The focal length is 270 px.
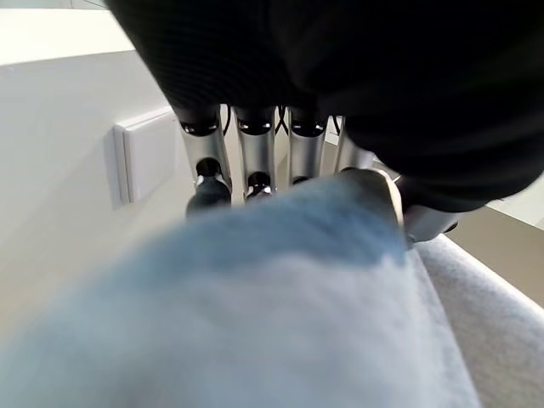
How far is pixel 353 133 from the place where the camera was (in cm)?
7.0

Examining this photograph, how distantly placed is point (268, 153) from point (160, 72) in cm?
6.7

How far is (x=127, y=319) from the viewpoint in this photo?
2.52 inches

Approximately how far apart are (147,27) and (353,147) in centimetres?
8.0

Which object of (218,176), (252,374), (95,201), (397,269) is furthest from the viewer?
(95,201)

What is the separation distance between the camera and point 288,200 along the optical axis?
0.089m

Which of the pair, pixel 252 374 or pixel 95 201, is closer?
pixel 252 374

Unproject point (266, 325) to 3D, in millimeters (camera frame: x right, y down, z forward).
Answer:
(-3, 24, 60)

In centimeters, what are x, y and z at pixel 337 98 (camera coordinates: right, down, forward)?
(1.4, -2.8, 6.2)

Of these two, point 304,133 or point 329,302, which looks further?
point 304,133

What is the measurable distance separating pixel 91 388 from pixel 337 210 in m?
0.077

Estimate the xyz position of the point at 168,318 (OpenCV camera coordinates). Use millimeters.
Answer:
(-26, 23, 63)

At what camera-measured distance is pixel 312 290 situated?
6.5cm

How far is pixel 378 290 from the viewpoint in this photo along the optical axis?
0.068m

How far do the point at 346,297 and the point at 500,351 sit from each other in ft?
0.188

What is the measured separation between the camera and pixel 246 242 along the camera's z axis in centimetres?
7.6

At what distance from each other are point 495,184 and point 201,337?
0.078m

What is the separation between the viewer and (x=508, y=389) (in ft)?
0.256

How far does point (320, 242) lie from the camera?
76 millimetres

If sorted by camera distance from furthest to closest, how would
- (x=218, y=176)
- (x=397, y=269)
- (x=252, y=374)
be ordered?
1. (x=218, y=176)
2. (x=397, y=269)
3. (x=252, y=374)

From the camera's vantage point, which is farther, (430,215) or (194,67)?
(430,215)

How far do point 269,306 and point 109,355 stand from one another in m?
0.038

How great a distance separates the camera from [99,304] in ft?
0.223
